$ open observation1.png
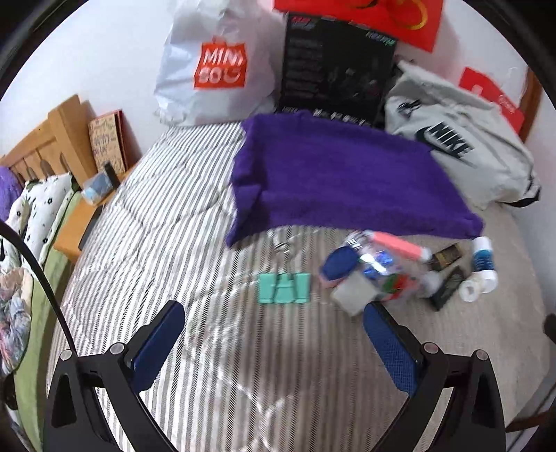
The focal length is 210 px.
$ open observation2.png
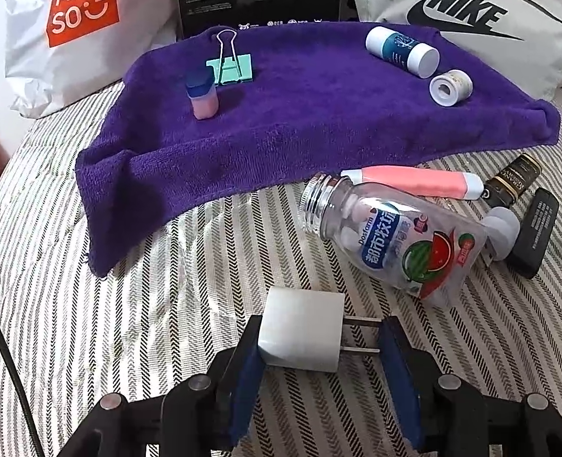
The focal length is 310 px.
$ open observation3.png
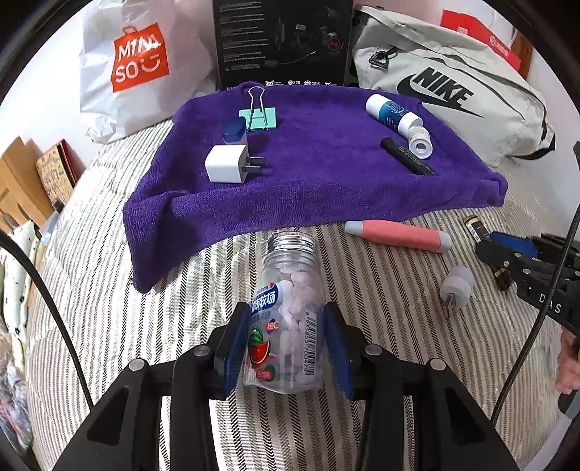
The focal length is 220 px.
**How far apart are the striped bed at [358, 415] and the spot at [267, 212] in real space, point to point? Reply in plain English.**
The segment joining the striped bed at [358, 415] and the spot at [267, 212] has a length of 13.2 centimetres.

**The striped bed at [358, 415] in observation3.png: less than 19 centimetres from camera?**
Yes

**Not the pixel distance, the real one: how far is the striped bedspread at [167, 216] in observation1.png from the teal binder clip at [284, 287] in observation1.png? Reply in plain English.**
Taking depth into account, the striped bedspread at [167, 216] in observation1.png and the teal binder clip at [284, 287] in observation1.png are 15.7 centimetres apart.

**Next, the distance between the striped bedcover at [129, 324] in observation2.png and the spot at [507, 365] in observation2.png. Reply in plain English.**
Between the striped bedcover at [129, 324] in observation2.png and the spot at [507, 365] in observation2.png, the distance is 17.7 centimetres.

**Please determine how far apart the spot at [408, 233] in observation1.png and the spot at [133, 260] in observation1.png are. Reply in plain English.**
The spot at [408, 233] in observation1.png and the spot at [133, 260] in observation1.png are 30.9 centimetres apart.

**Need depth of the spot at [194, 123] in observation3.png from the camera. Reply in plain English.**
The range from the camera to the spot at [194, 123] in observation3.png is 20.6 centimetres.

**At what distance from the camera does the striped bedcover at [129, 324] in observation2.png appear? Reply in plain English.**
Looking through the camera, the striped bedcover at [129, 324] in observation2.png is about 13.0 centimetres away.

